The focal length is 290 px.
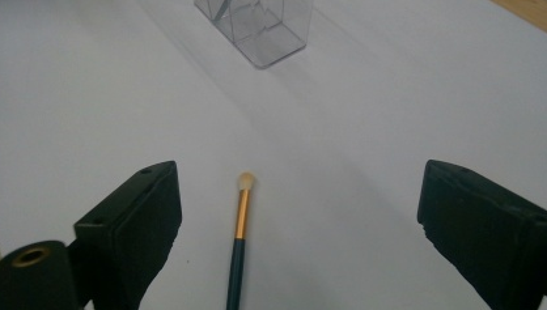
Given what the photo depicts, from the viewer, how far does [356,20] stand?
0.987 feet

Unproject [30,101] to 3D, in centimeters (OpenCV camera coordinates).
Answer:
(-20.5, -4.5, 23.8)

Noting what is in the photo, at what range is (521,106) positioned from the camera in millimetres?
253

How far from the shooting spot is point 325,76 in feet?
0.859

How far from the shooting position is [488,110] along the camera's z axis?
24.9 centimetres

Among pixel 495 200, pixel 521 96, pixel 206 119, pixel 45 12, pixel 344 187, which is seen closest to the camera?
pixel 495 200

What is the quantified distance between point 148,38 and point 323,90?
0.180 meters

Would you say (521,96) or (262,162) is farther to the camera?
(521,96)

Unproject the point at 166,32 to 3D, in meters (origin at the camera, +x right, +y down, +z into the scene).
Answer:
(-0.107, -0.123, 0.284)

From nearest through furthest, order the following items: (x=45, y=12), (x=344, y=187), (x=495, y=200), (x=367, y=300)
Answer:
(x=495, y=200) < (x=367, y=300) < (x=344, y=187) < (x=45, y=12)

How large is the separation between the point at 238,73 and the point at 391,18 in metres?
0.180

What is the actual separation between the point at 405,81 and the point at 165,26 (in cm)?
24.1

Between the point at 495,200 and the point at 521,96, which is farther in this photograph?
the point at 521,96

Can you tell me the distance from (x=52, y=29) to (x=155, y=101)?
147 millimetres

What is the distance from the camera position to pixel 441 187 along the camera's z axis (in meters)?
0.082

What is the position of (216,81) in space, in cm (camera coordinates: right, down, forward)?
(-5.1, -6.6, 25.5)

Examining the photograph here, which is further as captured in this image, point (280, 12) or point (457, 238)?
point (280, 12)

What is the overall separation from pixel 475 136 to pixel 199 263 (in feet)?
0.780

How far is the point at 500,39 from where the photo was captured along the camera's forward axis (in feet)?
0.963

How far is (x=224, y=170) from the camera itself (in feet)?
0.699

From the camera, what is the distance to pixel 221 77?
10.13 inches

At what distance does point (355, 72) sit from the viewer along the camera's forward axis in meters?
0.265

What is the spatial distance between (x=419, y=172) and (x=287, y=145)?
104 millimetres
